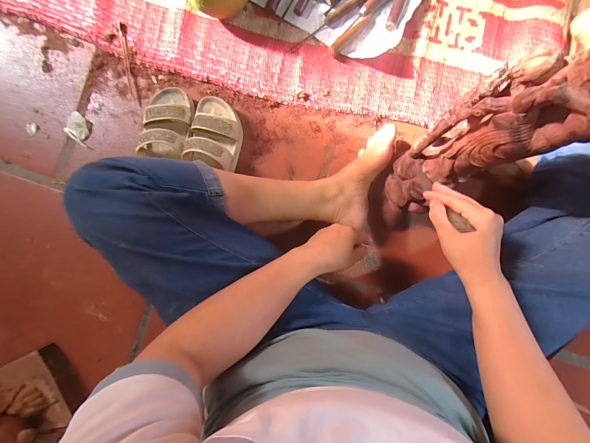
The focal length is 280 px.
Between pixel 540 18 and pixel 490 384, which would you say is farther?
pixel 540 18

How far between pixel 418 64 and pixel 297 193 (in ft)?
1.17

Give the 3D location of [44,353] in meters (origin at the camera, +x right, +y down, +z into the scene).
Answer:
(-0.491, 0.258, 0.551)

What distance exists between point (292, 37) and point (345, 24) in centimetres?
10.7

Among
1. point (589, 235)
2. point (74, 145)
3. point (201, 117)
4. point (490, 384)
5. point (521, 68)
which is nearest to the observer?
point (521, 68)

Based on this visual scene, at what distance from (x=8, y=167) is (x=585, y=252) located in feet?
3.17

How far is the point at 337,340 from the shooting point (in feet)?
1.04

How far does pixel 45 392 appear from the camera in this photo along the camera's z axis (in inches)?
20.85

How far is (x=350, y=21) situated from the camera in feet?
1.81

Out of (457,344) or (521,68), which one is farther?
(457,344)

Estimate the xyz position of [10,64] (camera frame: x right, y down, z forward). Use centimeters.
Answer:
(-56.5, -31.1, 55.9)

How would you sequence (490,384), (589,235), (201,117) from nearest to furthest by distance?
(490,384) < (589,235) < (201,117)

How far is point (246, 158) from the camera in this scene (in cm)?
56.5

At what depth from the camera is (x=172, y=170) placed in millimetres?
376

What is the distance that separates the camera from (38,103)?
557 millimetres

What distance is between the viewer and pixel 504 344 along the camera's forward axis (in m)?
0.31

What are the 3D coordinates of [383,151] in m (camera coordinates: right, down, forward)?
(0.154, -0.121, 0.489)

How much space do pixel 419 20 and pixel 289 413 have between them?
0.67 metres

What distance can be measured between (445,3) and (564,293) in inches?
21.78

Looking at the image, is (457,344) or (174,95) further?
(174,95)

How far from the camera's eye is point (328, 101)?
56.0 centimetres

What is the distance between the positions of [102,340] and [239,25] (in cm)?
69.6

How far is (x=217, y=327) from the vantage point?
300 mm
